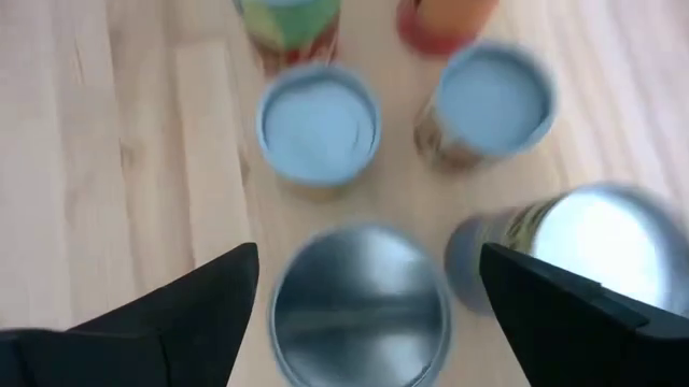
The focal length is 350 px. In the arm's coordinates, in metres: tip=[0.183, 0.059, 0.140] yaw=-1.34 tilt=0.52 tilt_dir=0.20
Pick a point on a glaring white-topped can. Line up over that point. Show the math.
Glaring white-topped can: at (603, 242)
Spot straight below the gripper: (352, 253)
Error right in the picture ~ 0.088 m
Error up in the picture ~ 0.005 m
Picture right, in the arm's axes = (cos(yaw), sin(yaw)) = (cos(-1.34), sin(-1.34)) = (0.229, -0.973)
Picture up, in the arm's axes = (-sin(yaw), cos(yaw)) = (0.973, 0.229)
Move = error right * picture right + error up * picture up = 0.088 * (0.229, -0.973) + 0.005 * (0.973, 0.229) = (0.025, -0.084) m
New position = tip + move = (0.183, 0.059) + (0.025, -0.084) = (0.208, -0.025) m
Distance to move = sqrt(0.025**2 + (-0.084)**2) = 0.088 m
Already lined up (within 0.02 m)? 0.088 >= 0.02, so no
